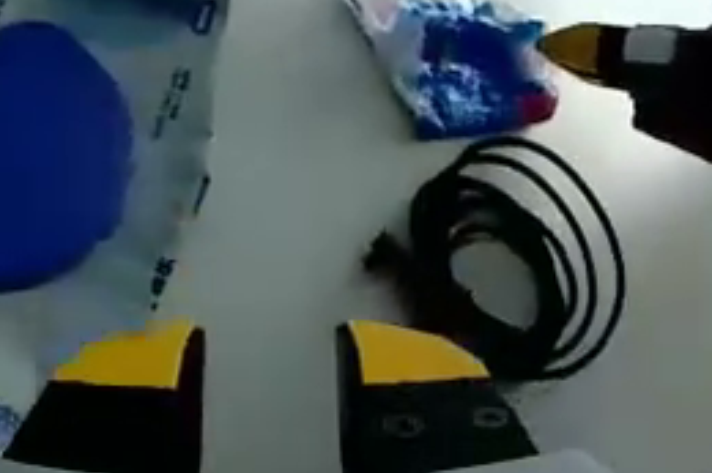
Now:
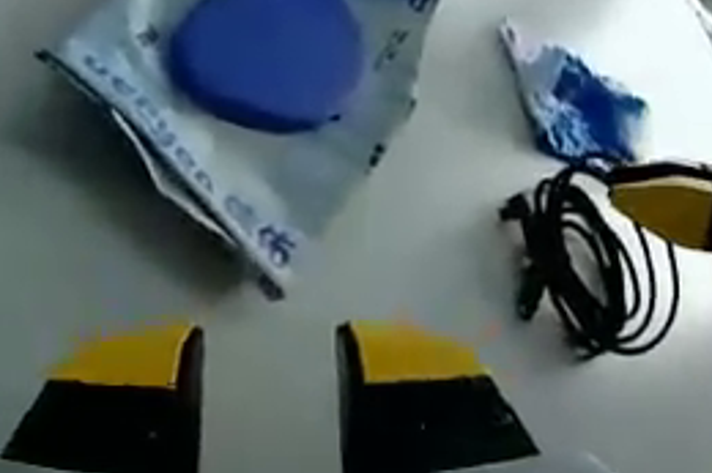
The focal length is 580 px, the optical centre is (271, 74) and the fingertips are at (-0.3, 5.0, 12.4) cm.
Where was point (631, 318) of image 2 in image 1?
[569, 320]
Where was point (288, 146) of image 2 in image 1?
[51, 297]
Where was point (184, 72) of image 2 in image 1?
out of view
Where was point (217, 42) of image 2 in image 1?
out of view
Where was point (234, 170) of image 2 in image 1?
out of view
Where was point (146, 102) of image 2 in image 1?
out of view
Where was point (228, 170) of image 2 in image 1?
out of view
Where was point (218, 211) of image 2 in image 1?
out of view
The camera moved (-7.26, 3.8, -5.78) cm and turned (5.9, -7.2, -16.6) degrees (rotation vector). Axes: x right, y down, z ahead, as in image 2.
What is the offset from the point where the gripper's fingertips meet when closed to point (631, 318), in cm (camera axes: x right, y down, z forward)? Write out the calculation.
In image 1: (569, 320)
Lens distortion: large, but it has little effect on this depth
Without the rotation = (569, 320) rotated by (-5.9, 7.2, 16.6) degrees = (583, 513)
Parallax in y = 513 − 318 = 195 px
Pixels from centre = 513 − 74 = 439 px
Depth = (focal length × move down − pixels from centre × move ahead) / parallax = (580 × 3.8 − 439 × (-5.78)) / 195 = (2204 − (-2537.42)) / 195 = 4741.42 / 195 = 24.3 cm
Right of the camera ≈ 19.0 cm
Down from the camera ≈ 12.9 cm
From the fingertips = (right, down, depth) − fingertips = (19.0, 12.9, 24.3) − (-0.3, 5.0, 12.4) = (19.3, 7.9, 11.9) cm
Between the fingers? no
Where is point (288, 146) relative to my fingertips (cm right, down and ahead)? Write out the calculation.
In image 1: (51, 297)
Lens distortion: too large to triangulate
Depth by eye ≈ 21.7 cm
Right of the camera = (x − centre x) × depth / focal length = (288 − 271) × 21.7 / 580 = 0.6 cm
Down from the camera = (y − centre y) × depth / focal length = (146 − 74) × 21.7 / 580 = 2.7 cm
From the fingertips = (right, down, depth) − fingertips = (0.6, 2.7, 21.7) − (-0.3, 5.0, 12.4) = (0.9, -2.3, 9.3) cm
Between the fingers? no
